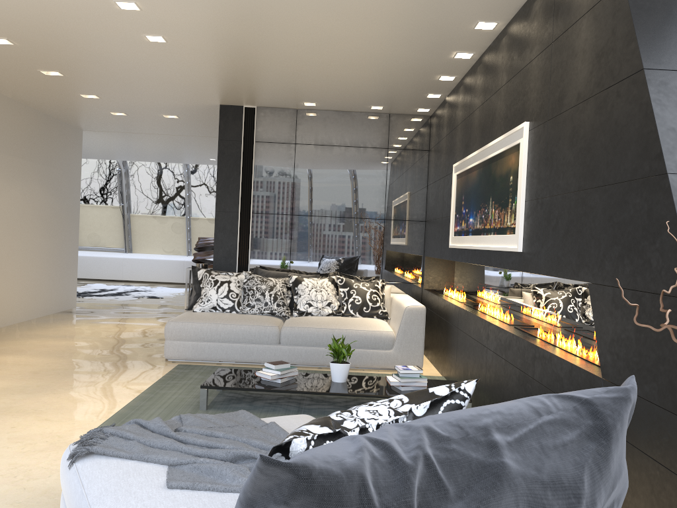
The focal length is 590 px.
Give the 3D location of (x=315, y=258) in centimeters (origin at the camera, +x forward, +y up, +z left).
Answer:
(726, -5, 28)

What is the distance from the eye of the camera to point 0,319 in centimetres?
741

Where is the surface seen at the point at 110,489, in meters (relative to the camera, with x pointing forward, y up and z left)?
(1.95, -0.78, 0.76)

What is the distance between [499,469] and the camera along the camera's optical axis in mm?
1106

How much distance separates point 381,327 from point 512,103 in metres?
2.79

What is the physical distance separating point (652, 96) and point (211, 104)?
19.0 feet

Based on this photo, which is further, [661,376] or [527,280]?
[527,280]

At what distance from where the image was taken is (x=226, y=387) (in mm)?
4288

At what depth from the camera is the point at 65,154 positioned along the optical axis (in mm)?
9004

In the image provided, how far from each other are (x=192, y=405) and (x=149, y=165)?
11302mm

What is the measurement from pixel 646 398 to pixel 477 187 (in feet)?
9.23

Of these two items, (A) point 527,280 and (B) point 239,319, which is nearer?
(A) point 527,280

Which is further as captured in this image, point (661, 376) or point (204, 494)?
point (661, 376)

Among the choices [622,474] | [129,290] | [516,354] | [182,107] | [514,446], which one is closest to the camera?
[514,446]

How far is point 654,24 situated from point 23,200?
7718mm

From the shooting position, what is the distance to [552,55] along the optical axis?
328 cm

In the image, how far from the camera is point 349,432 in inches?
51.8

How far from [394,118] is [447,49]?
96.6 inches

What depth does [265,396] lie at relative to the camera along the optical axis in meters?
4.74

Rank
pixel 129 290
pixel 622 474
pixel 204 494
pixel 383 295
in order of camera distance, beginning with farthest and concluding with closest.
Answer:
1. pixel 129 290
2. pixel 383 295
3. pixel 204 494
4. pixel 622 474

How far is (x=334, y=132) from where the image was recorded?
7234 mm

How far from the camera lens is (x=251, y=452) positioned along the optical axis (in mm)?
2072

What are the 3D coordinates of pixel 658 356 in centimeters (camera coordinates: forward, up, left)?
(211, -37, -115)
